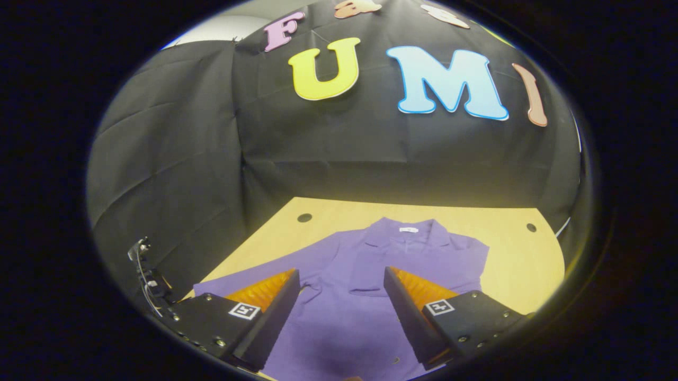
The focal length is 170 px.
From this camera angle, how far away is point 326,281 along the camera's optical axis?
0.330m

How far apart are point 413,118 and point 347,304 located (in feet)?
1.887

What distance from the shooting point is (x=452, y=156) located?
1.435ft

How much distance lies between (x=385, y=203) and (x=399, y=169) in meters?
0.157

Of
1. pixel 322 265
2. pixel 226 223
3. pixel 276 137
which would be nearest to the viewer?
pixel 322 265

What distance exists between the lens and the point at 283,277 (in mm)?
125

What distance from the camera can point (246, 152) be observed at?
81.0cm

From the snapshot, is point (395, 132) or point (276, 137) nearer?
point (395, 132)

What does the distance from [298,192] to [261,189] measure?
26.7cm

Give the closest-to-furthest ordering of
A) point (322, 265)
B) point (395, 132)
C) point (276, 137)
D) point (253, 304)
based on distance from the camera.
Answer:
point (253, 304) < point (322, 265) < point (395, 132) < point (276, 137)

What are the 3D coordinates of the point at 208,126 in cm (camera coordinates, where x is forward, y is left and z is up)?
(59.9, 66.7, 39.5)

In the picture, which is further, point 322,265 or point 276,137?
point 276,137

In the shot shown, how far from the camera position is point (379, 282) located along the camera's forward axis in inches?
11.99

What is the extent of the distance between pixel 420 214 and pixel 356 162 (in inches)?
11.84

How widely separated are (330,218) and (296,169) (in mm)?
309

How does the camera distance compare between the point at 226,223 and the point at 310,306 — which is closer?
the point at 310,306

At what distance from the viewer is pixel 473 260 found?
26.4 centimetres

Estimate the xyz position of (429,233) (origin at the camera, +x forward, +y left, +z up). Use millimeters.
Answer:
(414, -248, -121)

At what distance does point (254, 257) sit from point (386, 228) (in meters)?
0.395

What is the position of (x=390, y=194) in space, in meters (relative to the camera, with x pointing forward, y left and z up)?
(0.595, -0.182, 0.001)

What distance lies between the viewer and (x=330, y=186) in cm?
68.9

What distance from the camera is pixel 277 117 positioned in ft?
2.082

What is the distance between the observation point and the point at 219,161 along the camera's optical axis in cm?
72.2
